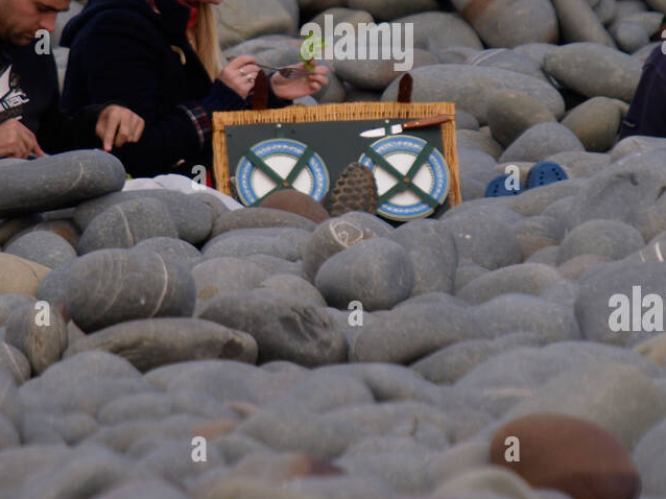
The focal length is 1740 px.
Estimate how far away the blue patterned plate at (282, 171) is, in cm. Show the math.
Opposite edges: (233, 176), (330, 176)
True size ≈ 28.5 cm
Apparent size = 330 - 233 = 97 px
Depth = focal length · true size / apparent size = 1740 · 28.5 / 97 = 511.2 cm
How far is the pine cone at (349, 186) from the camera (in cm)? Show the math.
Opposite edges: (353, 162), (353, 212)
True size ≈ 14.1 cm
Apparent size = 212 - 162 = 50 px
Depth = focal length · true size / apparent size = 1740 · 14.1 / 50 = 490.7 cm
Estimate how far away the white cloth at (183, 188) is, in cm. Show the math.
Opposite edges: (124, 184), (242, 206)
True size ≈ 36.0 cm
Apparent size = √((242 - 124)² + (206 - 184)²) = 120 px
Depth = focal length · true size / apparent size = 1740 · 36.0 / 120 = 522.0 cm
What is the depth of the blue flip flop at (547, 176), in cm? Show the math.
Opposite edges: (525, 185), (568, 175)
True size ≈ 13.7 cm
Apparent size = √((568 - 525)² + (185 - 175)²) = 44 px
Depth = focal length · true size / apparent size = 1740 · 13.7 / 44 = 541.8 cm
